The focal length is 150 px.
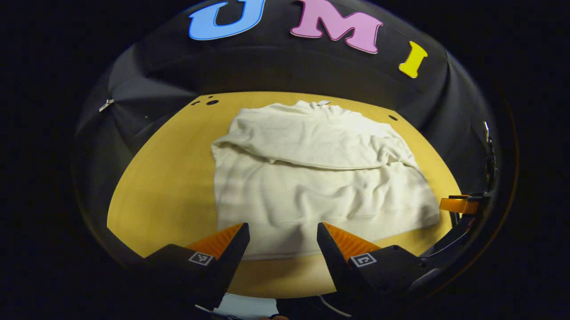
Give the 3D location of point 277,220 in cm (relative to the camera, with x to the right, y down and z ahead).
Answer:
(-1.0, 8.9, 18.2)

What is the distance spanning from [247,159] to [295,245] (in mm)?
187

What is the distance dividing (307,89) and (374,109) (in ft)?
1.112

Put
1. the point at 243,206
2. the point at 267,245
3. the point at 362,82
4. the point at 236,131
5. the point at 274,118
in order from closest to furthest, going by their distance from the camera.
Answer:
the point at 267,245, the point at 243,206, the point at 236,131, the point at 274,118, the point at 362,82

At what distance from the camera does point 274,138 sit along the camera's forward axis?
0.303 metres

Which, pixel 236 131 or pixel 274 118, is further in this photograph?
pixel 274 118

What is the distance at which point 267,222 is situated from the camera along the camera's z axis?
0.589ft

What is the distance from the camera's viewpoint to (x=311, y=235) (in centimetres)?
16.8

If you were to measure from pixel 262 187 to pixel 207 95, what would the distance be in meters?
0.616

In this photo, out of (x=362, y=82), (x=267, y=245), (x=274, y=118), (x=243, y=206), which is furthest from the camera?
(x=362, y=82)

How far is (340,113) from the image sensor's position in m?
0.417

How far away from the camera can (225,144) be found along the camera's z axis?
11.19 inches

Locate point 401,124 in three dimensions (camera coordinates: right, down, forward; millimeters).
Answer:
(570, -217, 489)

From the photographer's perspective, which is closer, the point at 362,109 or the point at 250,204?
the point at 250,204

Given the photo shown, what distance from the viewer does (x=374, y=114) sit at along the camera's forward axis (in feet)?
1.632

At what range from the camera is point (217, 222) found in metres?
0.173

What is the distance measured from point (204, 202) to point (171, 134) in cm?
30.3

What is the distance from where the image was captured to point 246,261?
138 millimetres

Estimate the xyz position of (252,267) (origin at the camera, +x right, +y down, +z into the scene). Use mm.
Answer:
(-40, 152, 132)

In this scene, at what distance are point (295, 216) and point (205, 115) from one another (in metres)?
0.435

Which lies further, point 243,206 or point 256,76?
point 256,76

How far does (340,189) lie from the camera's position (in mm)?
221

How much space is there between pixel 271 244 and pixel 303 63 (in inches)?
24.28
